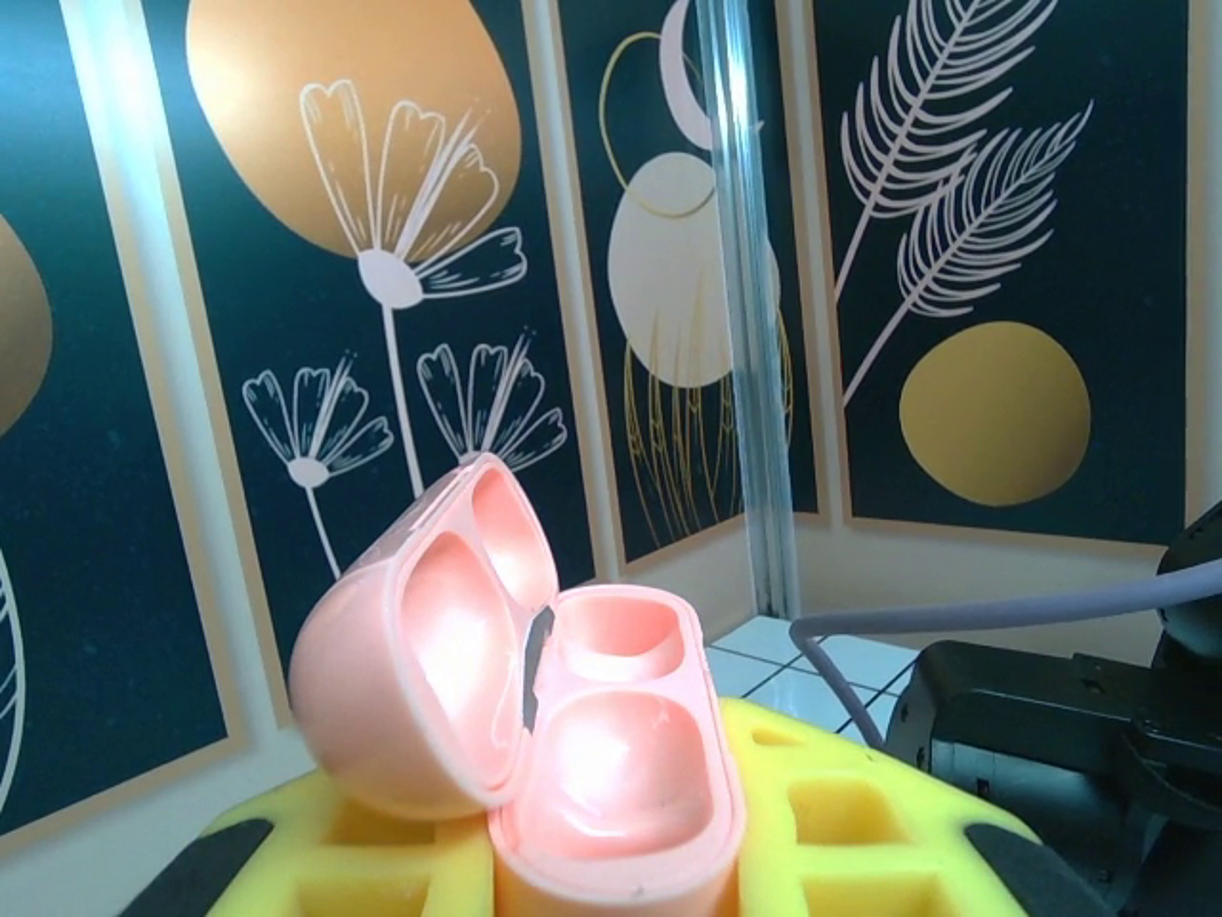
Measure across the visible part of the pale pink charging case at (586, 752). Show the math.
Physical size ≈ 3.8 cm
Edge pixels: (352, 567), (732, 868)
Size in pixels = √((732 - 352)² + (868 - 567)²) = 485 px
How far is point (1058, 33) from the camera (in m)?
0.628
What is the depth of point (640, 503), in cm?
78.8
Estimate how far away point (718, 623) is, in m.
0.889
